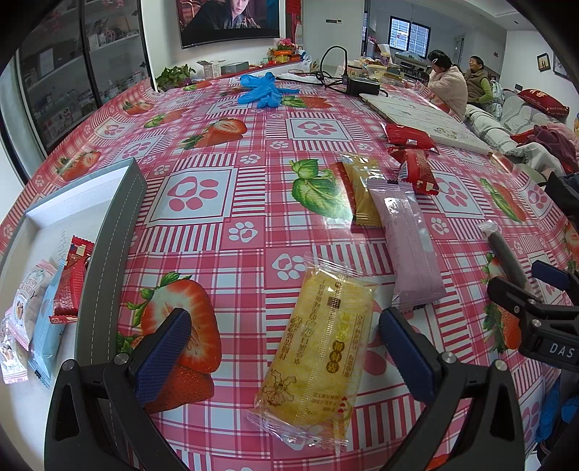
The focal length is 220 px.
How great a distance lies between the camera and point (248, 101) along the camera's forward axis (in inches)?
12.06

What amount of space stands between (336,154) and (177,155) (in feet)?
0.565

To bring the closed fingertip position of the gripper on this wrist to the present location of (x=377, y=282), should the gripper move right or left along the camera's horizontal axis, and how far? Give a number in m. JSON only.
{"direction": "right", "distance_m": 0.056}

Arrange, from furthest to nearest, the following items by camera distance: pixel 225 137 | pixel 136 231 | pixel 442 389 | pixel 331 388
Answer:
pixel 225 137, pixel 136 231, pixel 331 388, pixel 442 389

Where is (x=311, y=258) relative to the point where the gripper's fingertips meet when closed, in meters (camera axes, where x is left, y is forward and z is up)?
(-0.017, 0.003, 0.028)

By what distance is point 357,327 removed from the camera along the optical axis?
9.5cm

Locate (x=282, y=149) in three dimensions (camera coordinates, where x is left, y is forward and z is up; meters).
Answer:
(0.001, 0.212, 0.101)

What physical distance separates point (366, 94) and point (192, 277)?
0.449m

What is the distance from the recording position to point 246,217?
0.154 m

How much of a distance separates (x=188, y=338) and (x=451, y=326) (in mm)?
153

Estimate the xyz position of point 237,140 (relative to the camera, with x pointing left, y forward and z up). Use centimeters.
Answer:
(5.3, 22.6, 12.0)

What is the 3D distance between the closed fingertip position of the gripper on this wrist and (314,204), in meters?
0.077

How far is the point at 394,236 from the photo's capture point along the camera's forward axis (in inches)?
4.75

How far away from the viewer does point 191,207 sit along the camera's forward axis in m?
0.162

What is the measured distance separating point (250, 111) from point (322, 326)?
1.029 ft

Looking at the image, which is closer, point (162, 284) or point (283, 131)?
point (162, 284)

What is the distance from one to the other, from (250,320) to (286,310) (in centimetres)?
2.0

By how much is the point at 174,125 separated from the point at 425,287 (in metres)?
0.367

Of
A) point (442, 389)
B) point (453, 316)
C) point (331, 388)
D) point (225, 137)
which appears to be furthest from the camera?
point (225, 137)

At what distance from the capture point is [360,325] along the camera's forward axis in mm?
96

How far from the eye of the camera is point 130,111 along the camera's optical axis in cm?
34.6

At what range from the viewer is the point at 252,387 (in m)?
0.090

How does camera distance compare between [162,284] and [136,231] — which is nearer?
[162,284]

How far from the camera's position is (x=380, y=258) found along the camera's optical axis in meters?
0.133

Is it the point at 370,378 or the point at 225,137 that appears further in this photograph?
the point at 225,137

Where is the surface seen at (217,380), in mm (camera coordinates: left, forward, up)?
(33, 91, -65)

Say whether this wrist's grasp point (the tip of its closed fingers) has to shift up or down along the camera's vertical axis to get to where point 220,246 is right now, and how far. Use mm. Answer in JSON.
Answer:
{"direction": "up", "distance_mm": 35}
